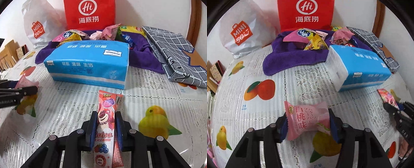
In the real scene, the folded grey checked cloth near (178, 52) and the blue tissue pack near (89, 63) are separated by 32.8 centimeters, point to point.
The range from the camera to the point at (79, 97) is 14.9 centimeters.
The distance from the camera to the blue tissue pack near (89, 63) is 12.7 centimeters.
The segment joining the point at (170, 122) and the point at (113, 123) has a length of 9.8 centimeters.
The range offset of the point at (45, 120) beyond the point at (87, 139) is 5.0 centimeters.
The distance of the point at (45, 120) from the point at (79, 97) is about 7.1 centimeters.
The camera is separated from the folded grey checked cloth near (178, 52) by 23.7 centimeters.
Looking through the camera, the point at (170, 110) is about 11.9 centimeters away.
